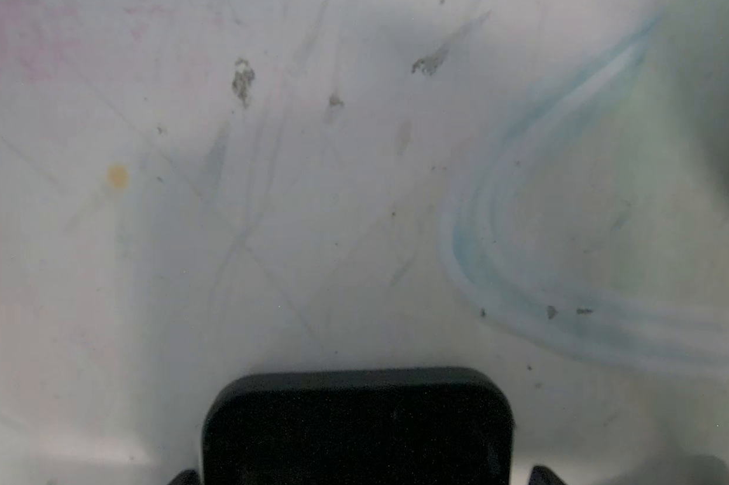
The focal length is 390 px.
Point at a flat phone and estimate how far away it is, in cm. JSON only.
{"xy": [356, 422], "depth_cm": 9.0}
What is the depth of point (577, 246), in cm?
10.0
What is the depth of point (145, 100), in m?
0.085
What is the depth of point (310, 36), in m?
0.087
